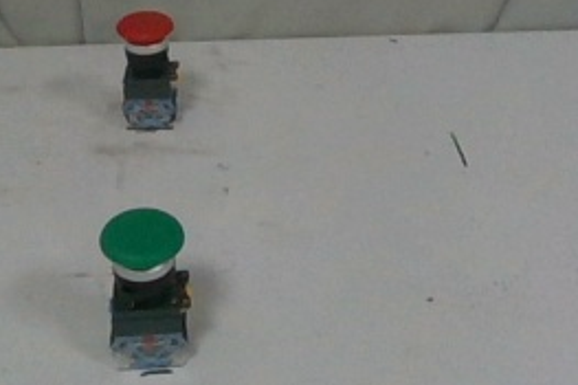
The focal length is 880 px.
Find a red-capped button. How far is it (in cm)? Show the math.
Pixel: (146, 27)
Edges: (117, 28), (172, 28)
Apparent size = 172 - 117 = 55 px
Real size ≈ 3.6 cm
Depth = focal length × real size / apparent size = 880 × 3.6 / 55 = 57.6 cm
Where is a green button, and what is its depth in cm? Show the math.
Pixel: (141, 238)
Edges: (99, 239), (183, 239)
Apparent size = 183 - 99 = 84 px
Real size ≈ 3.7 cm
Depth = focal length × real size / apparent size = 880 × 3.7 / 84 = 38.8 cm
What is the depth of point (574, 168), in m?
0.553
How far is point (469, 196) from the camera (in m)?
0.532
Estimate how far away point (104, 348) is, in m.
0.437
